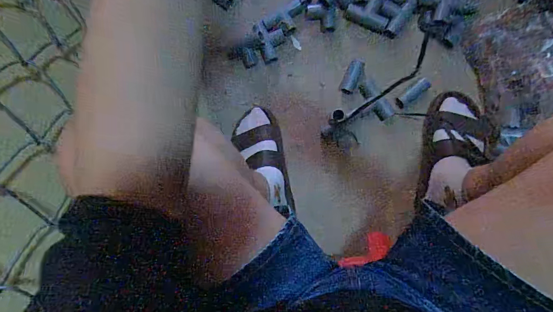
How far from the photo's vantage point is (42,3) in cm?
35.6

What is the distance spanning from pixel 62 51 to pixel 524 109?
2.324ft

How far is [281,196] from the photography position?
0.614m

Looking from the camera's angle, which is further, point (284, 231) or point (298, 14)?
point (298, 14)

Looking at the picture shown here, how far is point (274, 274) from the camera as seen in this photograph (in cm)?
34.4

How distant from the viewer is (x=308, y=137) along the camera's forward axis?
0.693 m

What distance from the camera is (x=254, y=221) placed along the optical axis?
15.00 inches

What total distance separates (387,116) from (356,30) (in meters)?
0.198

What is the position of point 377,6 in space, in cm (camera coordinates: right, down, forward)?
(20.8, -30.8, 65.2)

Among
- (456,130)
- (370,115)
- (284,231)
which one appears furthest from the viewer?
(370,115)

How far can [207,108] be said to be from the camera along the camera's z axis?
0.666 metres

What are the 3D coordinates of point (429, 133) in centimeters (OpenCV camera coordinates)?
(30.5, -4.5, 63.0)

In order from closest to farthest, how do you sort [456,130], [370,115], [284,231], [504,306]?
[504,306], [284,231], [456,130], [370,115]

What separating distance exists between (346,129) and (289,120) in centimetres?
12.4

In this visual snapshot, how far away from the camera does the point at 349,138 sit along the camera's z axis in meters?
0.683

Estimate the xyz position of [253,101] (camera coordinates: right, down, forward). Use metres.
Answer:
(-0.052, -0.120, 0.701)

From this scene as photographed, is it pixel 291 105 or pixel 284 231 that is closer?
pixel 284 231

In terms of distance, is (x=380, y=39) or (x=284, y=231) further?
(x=380, y=39)

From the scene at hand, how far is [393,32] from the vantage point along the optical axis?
25.70 inches

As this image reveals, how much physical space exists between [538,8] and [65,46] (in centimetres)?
73.3

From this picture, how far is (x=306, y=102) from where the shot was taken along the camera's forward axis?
2.279ft

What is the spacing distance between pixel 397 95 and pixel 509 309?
0.446 meters

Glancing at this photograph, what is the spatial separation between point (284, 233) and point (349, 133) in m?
0.357
